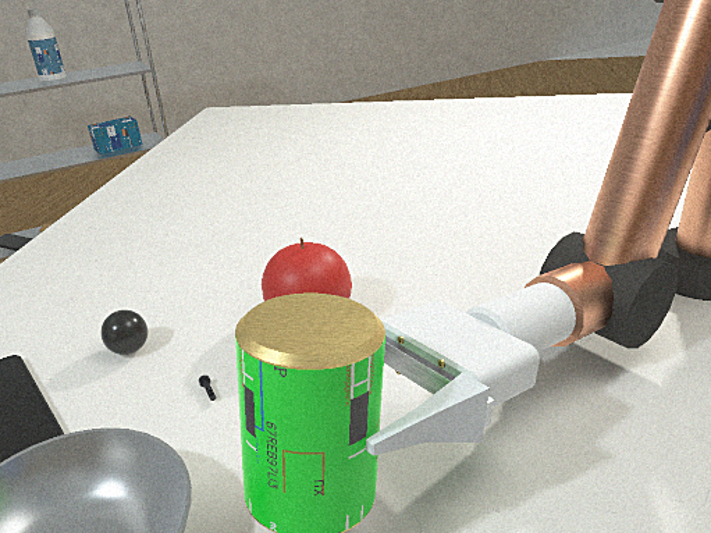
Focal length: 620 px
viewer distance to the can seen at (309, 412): 28.0cm.
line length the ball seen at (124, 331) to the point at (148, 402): 7.2cm.
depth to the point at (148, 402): 48.1cm.
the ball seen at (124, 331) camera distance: 51.8cm.
